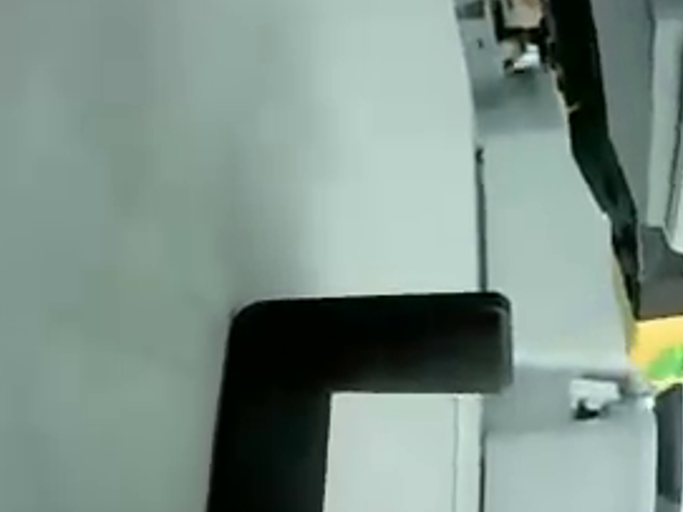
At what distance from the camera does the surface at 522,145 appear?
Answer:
around 787mm
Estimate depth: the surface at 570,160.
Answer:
around 746mm
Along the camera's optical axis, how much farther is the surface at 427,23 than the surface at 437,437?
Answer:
around 80mm
